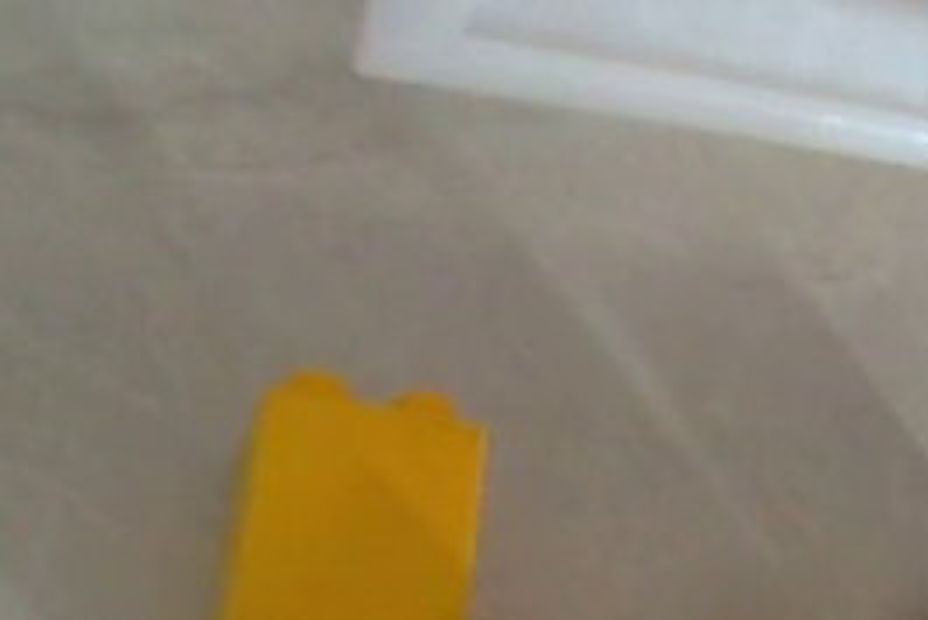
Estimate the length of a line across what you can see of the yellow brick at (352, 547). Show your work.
Actual span ≈ 3.3 cm
Opposite edges: (232, 530), (474, 566)
Apparent span = sqrt((474 - 232)^2 + (566 - 530)^2) = 245 px
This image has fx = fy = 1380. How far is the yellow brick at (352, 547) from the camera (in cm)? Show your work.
Distance = focal length * actual span / apparent span = 1380 * 3.3 / 245 = 18.6 cm
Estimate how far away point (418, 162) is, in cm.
24.5
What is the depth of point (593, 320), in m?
0.247
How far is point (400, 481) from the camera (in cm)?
19.1
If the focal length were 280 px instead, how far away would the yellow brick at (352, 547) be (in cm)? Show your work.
Distance = focal length * actual span / apparent span = 280 * 3.3 / 245 = 3.8 cm
